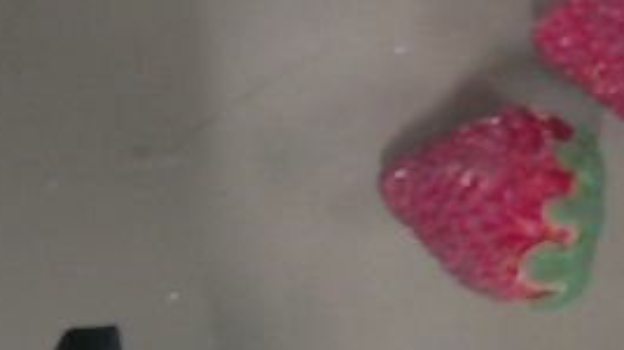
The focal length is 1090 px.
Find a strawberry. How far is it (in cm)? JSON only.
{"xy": [503, 197], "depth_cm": 16.5}
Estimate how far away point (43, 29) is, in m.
0.160
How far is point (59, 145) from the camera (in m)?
0.171
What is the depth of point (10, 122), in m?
0.167
